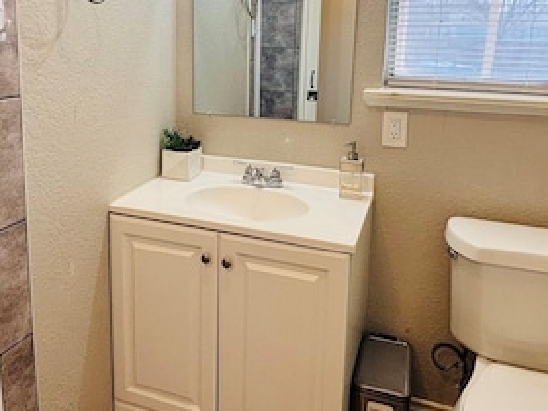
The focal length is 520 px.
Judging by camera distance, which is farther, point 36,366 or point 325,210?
point 325,210

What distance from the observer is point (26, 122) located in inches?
48.8

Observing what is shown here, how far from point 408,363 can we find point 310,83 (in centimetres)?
99

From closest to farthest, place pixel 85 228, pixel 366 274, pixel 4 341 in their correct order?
1. pixel 4 341
2. pixel 85 228
3. pixel 366 274

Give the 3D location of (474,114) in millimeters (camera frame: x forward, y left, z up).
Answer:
(1704, -642, 308)

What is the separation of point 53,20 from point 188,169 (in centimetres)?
77

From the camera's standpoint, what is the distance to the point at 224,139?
200 centimetres

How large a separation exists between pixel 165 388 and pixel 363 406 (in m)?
0.63

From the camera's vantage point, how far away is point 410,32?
1720 mm

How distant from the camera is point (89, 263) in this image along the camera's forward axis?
1.60 m

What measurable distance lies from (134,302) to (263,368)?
46cm

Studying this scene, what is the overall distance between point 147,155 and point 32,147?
1.98ft

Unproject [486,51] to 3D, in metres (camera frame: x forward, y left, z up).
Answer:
(1.68, -0.68, 0.51)

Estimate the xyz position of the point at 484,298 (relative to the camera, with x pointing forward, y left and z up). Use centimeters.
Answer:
(165, -61, -25)

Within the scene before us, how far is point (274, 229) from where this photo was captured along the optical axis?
150 centimetres

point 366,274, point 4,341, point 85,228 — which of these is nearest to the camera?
point 4,341

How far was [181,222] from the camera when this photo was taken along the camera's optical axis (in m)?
1.57

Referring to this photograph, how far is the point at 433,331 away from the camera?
1.97 meters

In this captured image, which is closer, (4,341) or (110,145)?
(4,341)

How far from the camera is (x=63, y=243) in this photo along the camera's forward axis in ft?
4.81

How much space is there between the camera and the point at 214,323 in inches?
65.0

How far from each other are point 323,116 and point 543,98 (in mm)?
683

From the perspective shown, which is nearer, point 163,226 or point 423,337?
point 163,226
